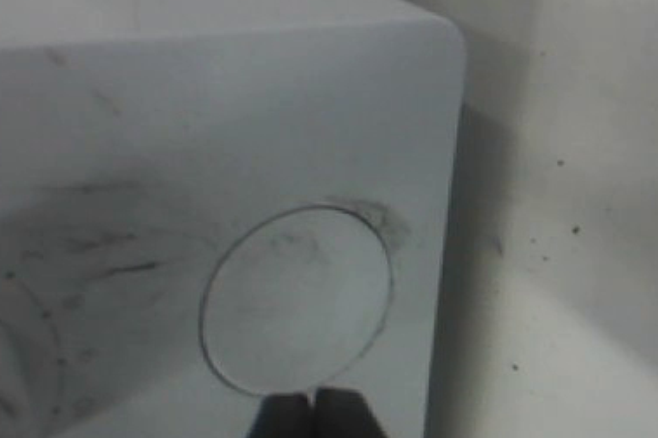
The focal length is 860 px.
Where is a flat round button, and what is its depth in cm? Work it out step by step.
Pixel: (294, 296)
Endpoints: (209, 363), (383, 239)
Size in pixels = √((383 - 209)² + (363 - 239)²) = 214 px
True size ≈ 3.5 cm
Depth = focal length · true size / size in pixels = 860 · 3.5 / 214 = 14.1 cm
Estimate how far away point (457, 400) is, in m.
0.186
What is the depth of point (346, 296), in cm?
14.6
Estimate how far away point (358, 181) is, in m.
0.138
